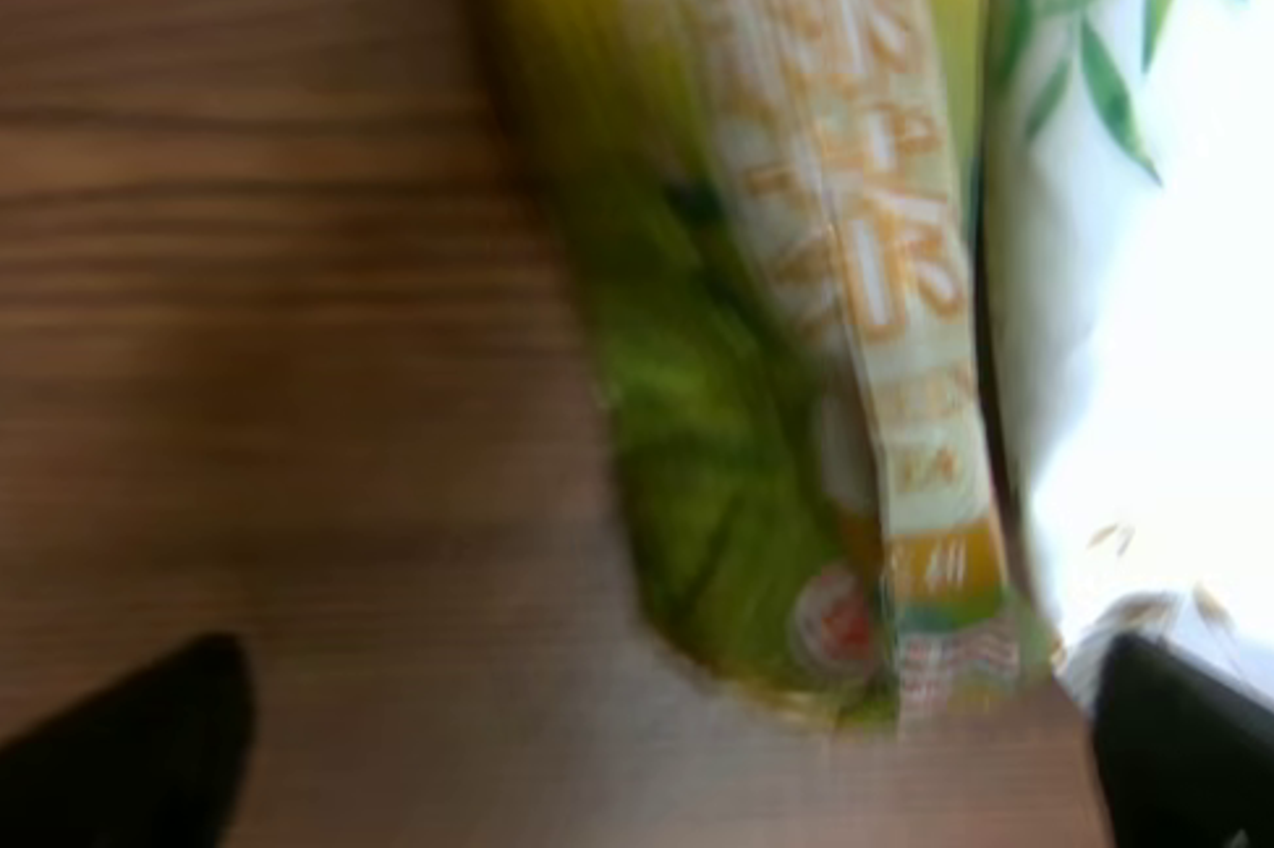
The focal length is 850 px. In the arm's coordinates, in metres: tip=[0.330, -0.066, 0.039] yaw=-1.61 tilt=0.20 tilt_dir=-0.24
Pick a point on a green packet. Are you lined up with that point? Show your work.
Green packet: pixel (739, 40)
Going straight down, the gripper lands at: (640, 505)
Gap right in the image ≈ 0.007 m
Gap up in the image ≈ 0.067 m
Image right, in the arm's axes = (cos(yaw), sin(yaw)) = (cos(-1.61), sin(-1.61)) = (-0.039, -0.999)
Image up, in the arm's axes = (-sin(yaw), cos(yaw)) = (0.999, -0.039)
Move = gap right × image right + gap up × image up = 0.007 × (-0.039, -0.999) + 0.067 × (0.999, -0.039) = (0.067, -0.010) m
Goal = tip + move = (0.330, -0.066) + (0.067, -0.010) = (0.397, -0.076) m
Length of the move = √(0.067² + (-0.010)²) = 0.068 m
Lined up (within 0.02 m)? 0.068 ≥ 0.02, so no
